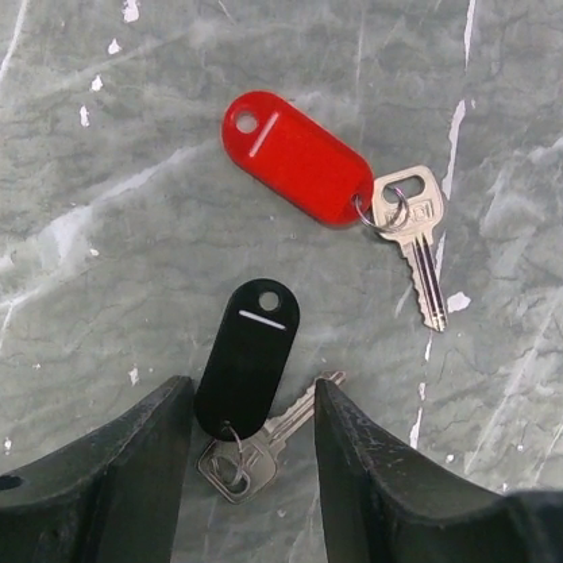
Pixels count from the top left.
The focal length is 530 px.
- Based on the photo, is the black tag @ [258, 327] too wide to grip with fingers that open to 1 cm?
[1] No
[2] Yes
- [2]
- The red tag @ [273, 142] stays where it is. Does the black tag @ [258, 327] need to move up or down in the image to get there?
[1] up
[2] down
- [1]
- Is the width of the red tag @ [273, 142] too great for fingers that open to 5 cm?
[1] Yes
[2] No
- [2]
